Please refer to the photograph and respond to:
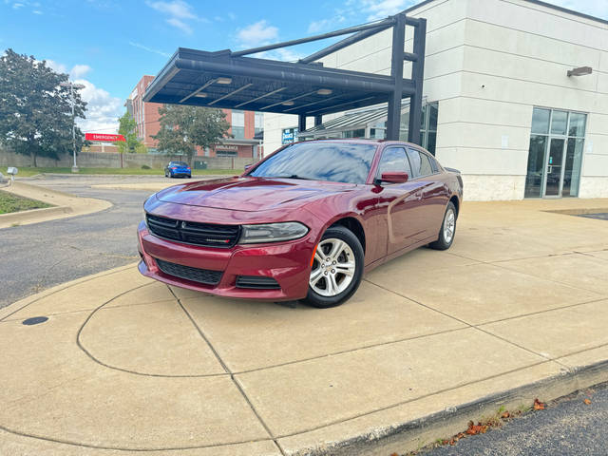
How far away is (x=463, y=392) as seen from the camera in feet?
8.16

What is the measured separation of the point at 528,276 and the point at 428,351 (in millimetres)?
2758

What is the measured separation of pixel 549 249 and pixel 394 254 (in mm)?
3498

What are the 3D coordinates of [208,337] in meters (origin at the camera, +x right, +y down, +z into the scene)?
(-0.71, 0.81, 3.20)

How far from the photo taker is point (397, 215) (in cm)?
473

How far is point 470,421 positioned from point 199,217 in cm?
234

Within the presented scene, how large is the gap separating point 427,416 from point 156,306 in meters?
2.55

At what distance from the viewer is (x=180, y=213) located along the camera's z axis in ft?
11.6

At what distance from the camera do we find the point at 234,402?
238cm

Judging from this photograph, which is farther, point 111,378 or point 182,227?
point 182,227

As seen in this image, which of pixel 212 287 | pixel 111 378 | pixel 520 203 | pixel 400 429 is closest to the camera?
pixel 400 429

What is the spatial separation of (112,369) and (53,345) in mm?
659

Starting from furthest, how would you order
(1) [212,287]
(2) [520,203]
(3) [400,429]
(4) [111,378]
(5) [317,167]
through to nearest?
(2) [520,203]
(5) [317,167]
(1) [212,287]
(4) [111,378]
(3) [400,429]

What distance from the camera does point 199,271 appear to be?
136 inches

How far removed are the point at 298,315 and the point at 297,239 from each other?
2.33 feet

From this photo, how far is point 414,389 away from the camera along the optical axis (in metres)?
2.51

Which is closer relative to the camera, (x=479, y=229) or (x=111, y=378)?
(x=111, y=378)

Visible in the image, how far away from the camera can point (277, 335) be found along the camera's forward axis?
326cm

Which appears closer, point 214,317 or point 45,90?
point 214,317

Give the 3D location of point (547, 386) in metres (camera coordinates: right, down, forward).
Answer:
(1.49, 0.97, 2.65)

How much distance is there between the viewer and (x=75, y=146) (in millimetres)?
46844

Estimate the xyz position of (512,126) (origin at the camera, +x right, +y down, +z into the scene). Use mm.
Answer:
(7253, -3519, 15086)

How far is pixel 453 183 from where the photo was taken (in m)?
6.55
